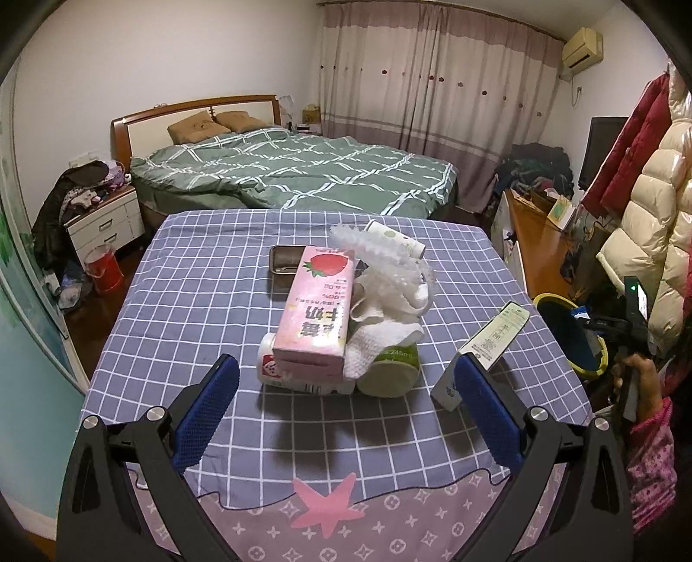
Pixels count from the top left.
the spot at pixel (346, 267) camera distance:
233 mm
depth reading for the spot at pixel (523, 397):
231 mm
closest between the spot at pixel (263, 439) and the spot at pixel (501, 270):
the spot at pixel (263, 439)
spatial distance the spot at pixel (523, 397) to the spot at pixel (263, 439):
275 mm
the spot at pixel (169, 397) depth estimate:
199 mm
